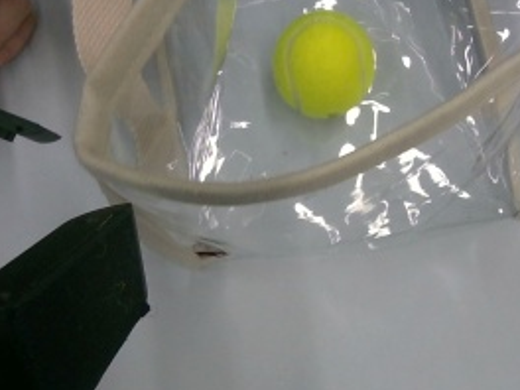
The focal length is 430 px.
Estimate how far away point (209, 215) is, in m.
0.31
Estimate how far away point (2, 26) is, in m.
0.27
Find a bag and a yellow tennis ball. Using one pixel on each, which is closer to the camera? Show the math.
Bag: pixel (479, 134), depth ≈ 32.5 cm
Yellow tennis ball: pixel (325, 56), depth ≈ 27.1 cm
Depths: 27.1 < 32.5
Closer: yellow tennis ball
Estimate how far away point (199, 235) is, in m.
0.31
